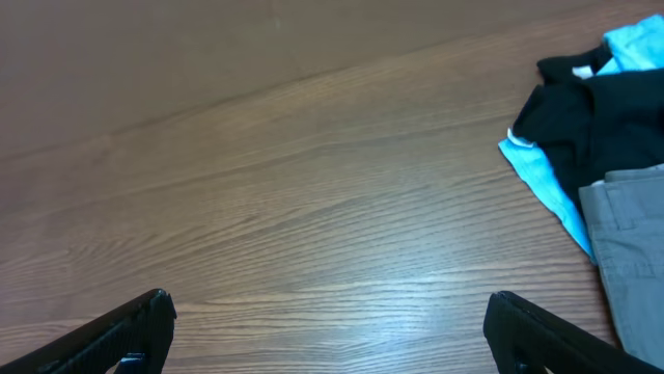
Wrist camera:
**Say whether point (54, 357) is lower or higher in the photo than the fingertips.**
Lower

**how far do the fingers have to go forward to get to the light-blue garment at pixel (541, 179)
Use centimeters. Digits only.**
32

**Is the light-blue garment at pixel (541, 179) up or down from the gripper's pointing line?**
down

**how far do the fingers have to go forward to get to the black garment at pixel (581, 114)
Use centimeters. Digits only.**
33

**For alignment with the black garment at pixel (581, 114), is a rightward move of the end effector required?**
Yes

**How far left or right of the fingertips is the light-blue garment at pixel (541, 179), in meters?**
right: 0.27

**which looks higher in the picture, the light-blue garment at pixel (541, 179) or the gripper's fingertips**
The light-blue garment at pixel (541, 179)

